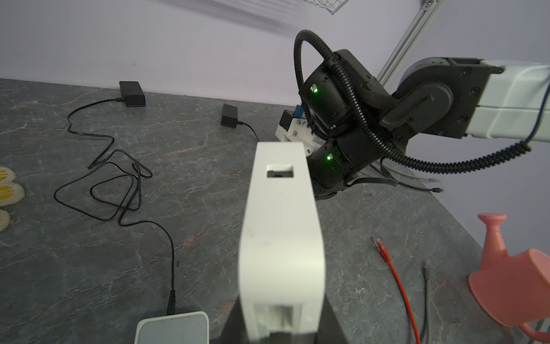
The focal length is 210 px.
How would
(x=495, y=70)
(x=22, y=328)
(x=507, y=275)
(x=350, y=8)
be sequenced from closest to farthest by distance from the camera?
(x=495, y=70), (x=22, y=328), (x=507, y=275), (x=350, y=8)

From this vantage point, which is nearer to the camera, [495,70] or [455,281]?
[495,70]

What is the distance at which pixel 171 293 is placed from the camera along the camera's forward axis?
0.822 feet

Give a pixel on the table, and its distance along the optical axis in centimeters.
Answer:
[50, 268], 24.0 centimeters

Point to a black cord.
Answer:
(172,252)

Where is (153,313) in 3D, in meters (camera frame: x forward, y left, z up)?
(0.244, 0.138, -0.150)

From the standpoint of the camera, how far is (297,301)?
55 millimetres

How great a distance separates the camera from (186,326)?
229mm

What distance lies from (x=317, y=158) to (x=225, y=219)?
0.578 feet

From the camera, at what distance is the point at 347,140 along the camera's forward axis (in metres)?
0.24

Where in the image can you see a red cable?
(402, 291)

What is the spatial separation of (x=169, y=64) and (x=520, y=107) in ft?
1.90

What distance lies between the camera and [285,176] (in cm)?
8.5

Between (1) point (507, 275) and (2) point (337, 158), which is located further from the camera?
(1) point (507, 275)

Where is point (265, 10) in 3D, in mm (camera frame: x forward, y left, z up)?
(518, 21, 359)

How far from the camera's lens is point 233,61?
1.840 feet

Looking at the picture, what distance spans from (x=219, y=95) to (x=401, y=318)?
0.61 meters

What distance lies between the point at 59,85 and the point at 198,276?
1.461ft

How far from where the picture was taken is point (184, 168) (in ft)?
1.28

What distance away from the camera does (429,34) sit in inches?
27.29
